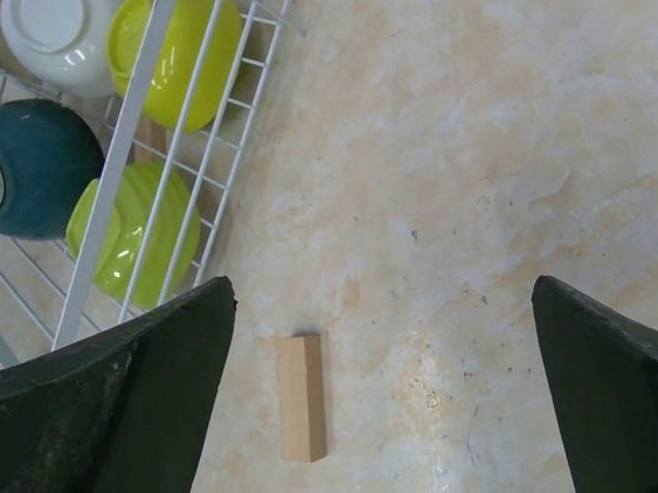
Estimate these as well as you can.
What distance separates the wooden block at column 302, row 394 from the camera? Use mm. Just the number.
311
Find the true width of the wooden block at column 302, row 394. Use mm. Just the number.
29
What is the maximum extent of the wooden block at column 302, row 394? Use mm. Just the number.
76
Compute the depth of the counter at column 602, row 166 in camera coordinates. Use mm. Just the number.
243
